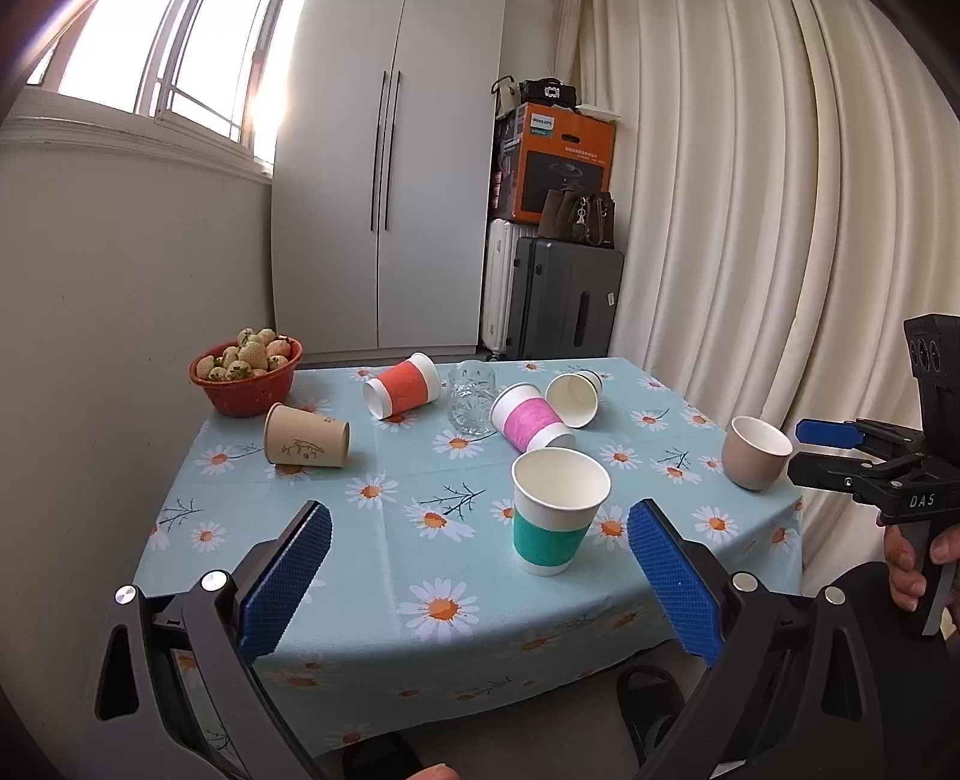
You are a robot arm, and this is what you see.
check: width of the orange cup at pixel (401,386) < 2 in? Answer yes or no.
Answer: no
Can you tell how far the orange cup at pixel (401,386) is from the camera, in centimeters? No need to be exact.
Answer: 48 cm
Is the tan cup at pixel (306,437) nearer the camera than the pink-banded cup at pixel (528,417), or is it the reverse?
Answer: the tan cup
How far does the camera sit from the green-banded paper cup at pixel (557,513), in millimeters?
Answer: 242 mm
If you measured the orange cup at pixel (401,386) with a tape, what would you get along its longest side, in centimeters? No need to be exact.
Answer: 11 cm
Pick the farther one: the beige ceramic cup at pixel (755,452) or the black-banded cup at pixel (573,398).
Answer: the black-banded cup
